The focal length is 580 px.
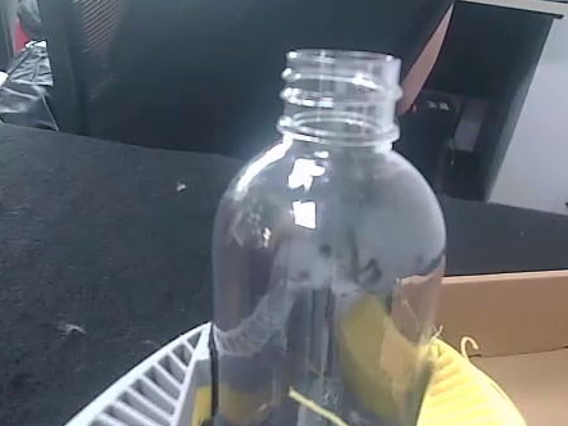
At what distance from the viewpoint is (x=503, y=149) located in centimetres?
194.5

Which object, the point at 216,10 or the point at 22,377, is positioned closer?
the point at 22,377

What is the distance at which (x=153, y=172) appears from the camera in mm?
427

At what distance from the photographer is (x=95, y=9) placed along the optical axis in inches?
24.14

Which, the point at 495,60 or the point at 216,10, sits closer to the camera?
the point at 216,10

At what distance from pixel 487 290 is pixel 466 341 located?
30 mm

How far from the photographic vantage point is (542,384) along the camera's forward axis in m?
0.290

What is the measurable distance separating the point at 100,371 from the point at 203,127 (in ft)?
1.431

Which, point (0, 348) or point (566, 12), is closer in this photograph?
point (0, 348)

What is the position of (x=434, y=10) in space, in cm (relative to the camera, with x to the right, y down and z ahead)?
(15.9, -21.4, 63.0)

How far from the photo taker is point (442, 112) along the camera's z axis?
5.835 ft

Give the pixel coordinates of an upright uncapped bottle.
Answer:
[327, 262]

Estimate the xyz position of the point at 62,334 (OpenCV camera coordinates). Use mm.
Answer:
(-108, 59, 283)

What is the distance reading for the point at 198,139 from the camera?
677 mm

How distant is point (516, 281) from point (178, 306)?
0.564 feet

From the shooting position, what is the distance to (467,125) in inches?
83.06

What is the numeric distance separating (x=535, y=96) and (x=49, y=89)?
1.503 meters

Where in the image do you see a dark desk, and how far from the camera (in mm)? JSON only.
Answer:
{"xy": [495, 107], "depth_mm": 1987}

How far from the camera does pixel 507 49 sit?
5.906 feet
